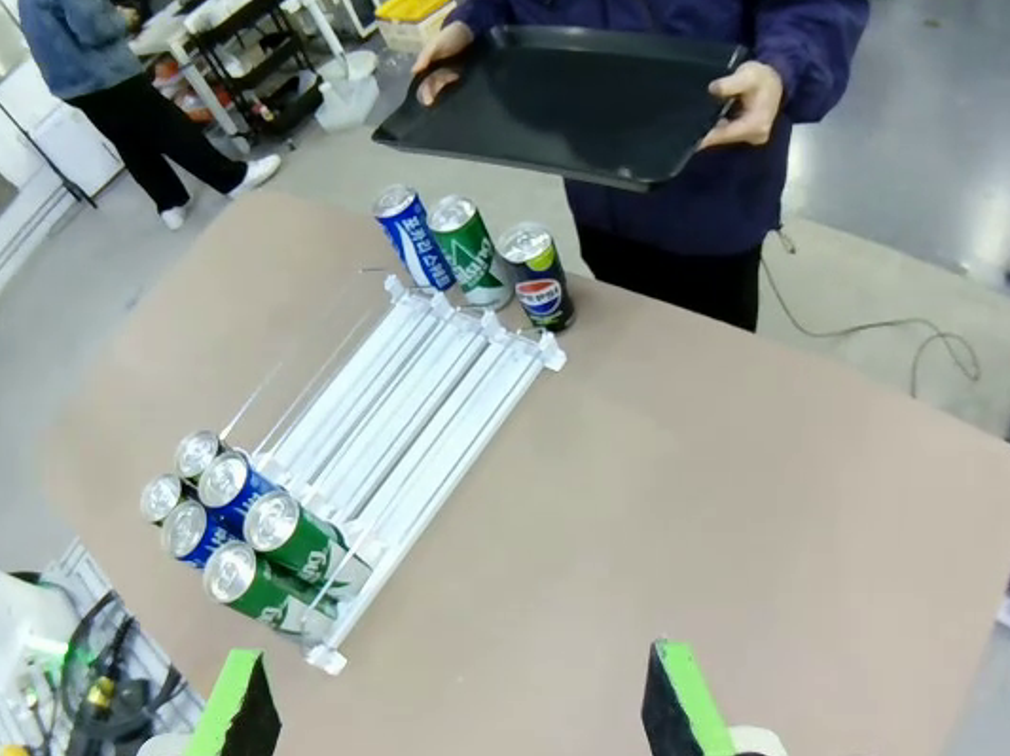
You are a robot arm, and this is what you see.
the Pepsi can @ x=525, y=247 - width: 2in
